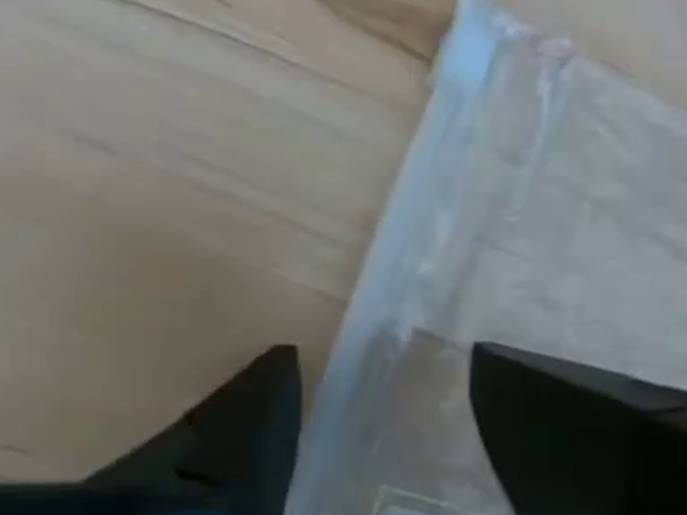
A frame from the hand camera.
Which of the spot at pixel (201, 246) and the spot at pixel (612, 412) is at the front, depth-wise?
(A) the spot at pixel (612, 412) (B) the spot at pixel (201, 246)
(A) the spot at pixel (612, 412)
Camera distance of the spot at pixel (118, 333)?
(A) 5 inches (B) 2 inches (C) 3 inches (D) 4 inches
(D) 4 inches
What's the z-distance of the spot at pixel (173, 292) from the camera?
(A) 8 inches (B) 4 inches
(B) 4 inches
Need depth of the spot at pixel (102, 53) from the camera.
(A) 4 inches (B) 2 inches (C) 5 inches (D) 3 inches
(A) 4 inches
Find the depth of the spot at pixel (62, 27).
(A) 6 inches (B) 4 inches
(B) 4 inches
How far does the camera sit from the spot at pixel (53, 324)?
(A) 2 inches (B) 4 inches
(B) 4 inches
